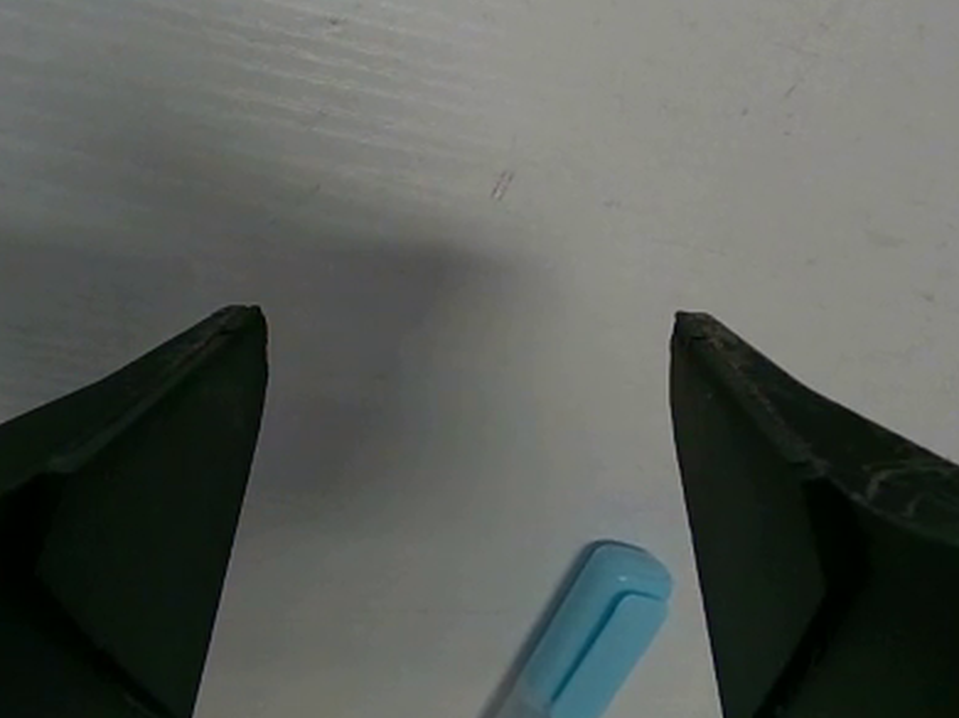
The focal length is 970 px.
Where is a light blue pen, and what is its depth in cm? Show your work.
Location: (611, 608)
Edge pixels: (524, 666), (602, 712)
Apparent size = √((602 − 524)² + (712 − 666)²) = 91 px
Actual size ≈ 2.2 cm
Depth = focal length × actual size ÷ apparent size = 970 × 2.2 ÷ 91 = 23.5 cm
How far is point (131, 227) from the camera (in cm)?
18.3
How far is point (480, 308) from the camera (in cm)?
21.1
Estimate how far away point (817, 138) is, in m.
0.223
